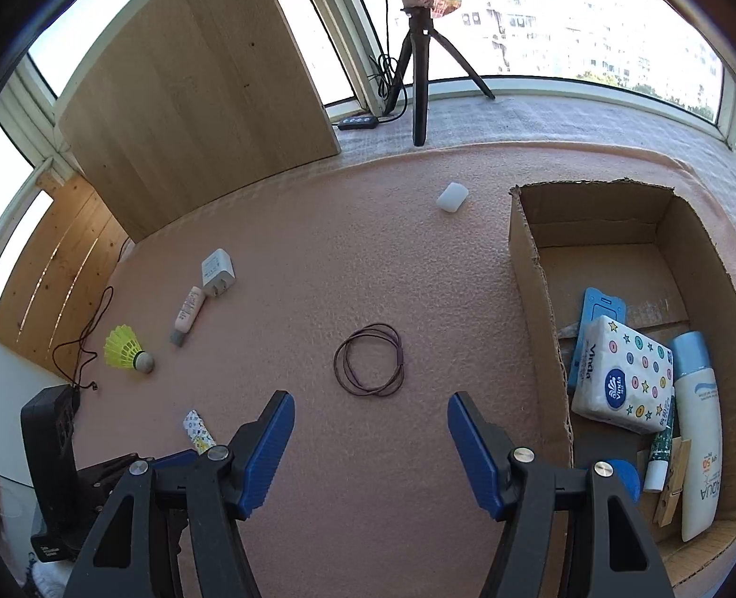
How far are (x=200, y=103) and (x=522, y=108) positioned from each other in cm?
47.6

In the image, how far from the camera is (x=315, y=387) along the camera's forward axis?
209 mm

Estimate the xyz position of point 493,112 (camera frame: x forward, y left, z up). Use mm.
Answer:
(339, -184, 282)

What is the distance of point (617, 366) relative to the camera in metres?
0.106

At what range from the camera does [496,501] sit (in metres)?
0.056

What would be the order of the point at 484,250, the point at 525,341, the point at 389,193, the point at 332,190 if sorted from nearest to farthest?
the point at 525,341 < the point at 484,250 < the point at 389,193 < the point at 332,190

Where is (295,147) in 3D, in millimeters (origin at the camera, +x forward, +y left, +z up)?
(371, 103, 220)

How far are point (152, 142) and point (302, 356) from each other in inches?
18.59

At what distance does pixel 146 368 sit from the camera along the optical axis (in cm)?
27.4

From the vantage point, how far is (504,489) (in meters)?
0.059

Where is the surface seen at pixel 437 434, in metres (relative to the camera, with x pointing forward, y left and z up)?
(0.165, -0.044, -0.085)

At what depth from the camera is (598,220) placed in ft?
0.550

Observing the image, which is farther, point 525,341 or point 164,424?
point 164,424

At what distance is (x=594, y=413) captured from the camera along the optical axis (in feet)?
0.355

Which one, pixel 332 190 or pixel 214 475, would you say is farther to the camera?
pixel 332 190

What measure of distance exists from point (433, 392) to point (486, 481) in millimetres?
117

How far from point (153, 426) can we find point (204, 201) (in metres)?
0.385

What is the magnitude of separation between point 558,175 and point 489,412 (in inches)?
9.89

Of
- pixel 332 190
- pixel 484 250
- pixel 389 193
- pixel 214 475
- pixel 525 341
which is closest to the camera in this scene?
pixel 214 475

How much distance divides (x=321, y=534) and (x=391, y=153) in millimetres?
399

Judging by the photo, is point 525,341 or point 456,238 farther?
point 456,238

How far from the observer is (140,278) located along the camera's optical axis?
0.426m

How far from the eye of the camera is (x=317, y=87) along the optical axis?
41.5cm
